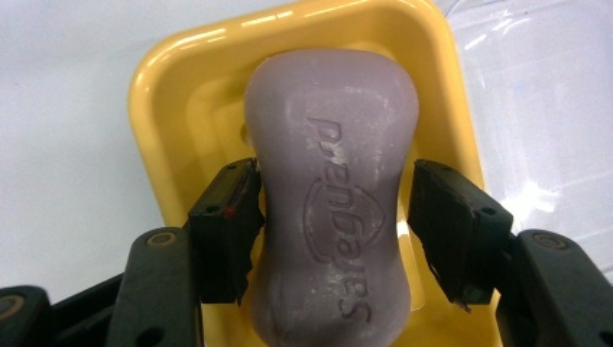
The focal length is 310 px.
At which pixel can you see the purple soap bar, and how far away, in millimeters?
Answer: (333, 210), 78 mm
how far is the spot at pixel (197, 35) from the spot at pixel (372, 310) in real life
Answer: 82 mm
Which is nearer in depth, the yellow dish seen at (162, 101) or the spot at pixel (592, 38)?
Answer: the yellow dish seen at (162, 101)
